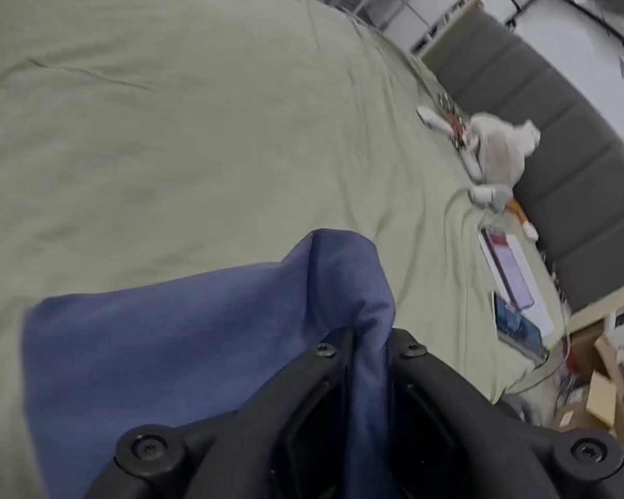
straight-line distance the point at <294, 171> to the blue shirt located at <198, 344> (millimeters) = 209
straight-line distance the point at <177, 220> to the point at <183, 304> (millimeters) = 88
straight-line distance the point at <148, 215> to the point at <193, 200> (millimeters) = 39
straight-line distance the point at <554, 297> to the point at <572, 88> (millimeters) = 579
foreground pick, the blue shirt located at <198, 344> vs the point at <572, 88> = blue shirt located at <198, 344>
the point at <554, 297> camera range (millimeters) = 499
